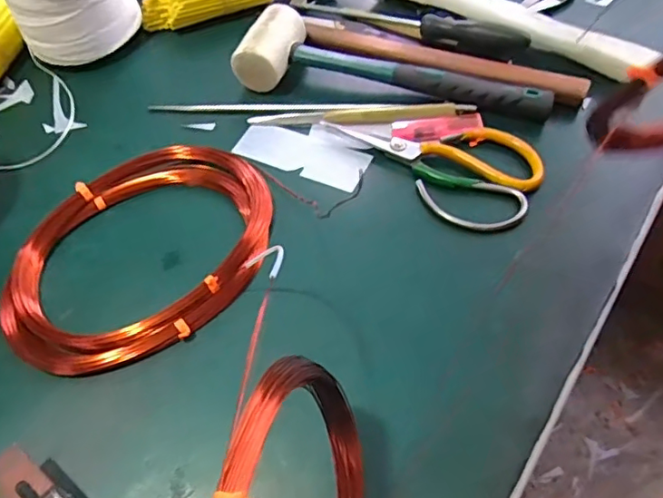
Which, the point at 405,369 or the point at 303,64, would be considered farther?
the point at 303,64

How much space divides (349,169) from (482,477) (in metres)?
0.267

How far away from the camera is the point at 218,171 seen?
0.472 meters

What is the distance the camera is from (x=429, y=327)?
394 mm

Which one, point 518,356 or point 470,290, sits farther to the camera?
point 470,290

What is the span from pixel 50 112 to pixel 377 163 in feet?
1.081

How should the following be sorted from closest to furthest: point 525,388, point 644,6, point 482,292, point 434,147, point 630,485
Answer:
point 525,388, point 482,292, point 434,147, point 644,6, point 630,485

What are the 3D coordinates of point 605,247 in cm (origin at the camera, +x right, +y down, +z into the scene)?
(23.8, -0.1, 48.1)

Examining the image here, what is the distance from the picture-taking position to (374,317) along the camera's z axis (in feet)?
1.323

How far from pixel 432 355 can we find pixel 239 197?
7.97 inches

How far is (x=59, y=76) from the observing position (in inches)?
23.17

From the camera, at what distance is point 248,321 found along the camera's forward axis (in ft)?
1.320

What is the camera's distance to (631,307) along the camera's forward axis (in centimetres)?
120.9

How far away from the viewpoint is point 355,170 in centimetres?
48.0

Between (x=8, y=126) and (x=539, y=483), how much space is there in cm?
103.7

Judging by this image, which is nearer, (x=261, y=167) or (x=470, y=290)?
(x=470, y=290)

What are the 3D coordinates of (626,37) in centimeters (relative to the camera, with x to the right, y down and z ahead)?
(27.5, -19.7, 52.8)

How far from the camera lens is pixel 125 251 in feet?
1.489

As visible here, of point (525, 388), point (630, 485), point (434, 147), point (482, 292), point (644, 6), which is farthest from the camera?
point (630, 485)

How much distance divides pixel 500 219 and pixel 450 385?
143 mm

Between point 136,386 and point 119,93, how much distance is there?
31.7 cm

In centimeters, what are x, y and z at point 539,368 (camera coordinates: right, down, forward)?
(13.8, 8.0, 36.6)

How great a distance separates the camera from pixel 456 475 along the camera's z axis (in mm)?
336
